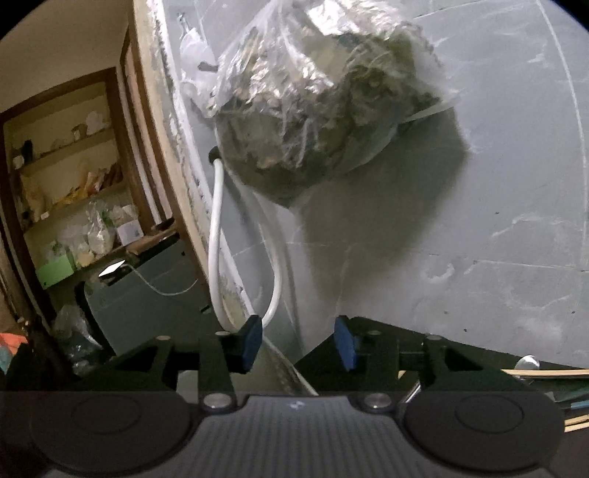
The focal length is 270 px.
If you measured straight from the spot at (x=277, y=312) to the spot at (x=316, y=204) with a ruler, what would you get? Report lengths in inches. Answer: 13.3 in
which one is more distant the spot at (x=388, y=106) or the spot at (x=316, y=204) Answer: the spot at (x=316, y=204)
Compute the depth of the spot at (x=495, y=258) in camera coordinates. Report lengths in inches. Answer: 10.3 in
